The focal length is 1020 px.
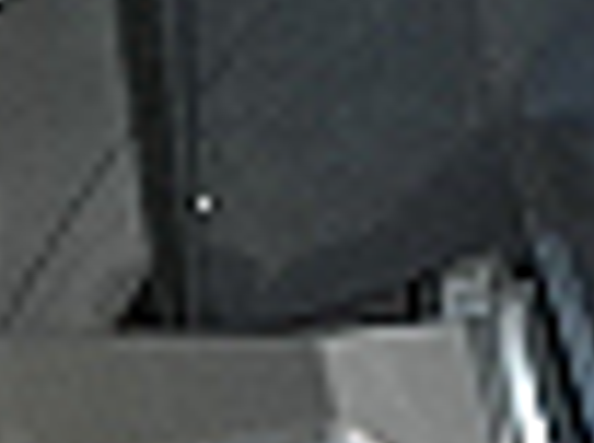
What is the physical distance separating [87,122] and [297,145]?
4.48 inches

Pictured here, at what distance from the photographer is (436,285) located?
0.357 meters

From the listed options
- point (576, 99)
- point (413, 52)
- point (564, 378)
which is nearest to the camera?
point (564, 378)

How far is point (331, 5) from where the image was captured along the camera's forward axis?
53.2 cm

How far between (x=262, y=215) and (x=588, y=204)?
0.169 m

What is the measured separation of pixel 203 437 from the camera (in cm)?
19.9

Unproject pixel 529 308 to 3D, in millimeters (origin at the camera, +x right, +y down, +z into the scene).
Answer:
(82, 31, 351)

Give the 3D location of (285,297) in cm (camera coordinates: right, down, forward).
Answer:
(-0.5, 3.7, 48.8)

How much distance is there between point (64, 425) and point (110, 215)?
364 mm

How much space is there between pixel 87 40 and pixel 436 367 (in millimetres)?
331

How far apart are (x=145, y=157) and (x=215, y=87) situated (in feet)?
0.190

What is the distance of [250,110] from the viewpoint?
53.6 centimetres

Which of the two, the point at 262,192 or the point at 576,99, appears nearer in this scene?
the point at 576,99

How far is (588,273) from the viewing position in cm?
40.2

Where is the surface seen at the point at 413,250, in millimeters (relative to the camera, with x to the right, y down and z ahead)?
(54, 14, 464)

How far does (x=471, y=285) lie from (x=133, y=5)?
0.295 m

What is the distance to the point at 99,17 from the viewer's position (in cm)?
55.5

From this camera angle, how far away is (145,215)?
1.682 feet

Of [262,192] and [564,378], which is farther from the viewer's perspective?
[262,192]

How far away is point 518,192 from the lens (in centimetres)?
44.8

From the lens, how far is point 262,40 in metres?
0.548

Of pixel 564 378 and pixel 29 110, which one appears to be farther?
pixel 29 110

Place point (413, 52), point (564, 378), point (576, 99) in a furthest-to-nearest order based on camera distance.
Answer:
point (413, 52), point (576, 99), point (564, 378)
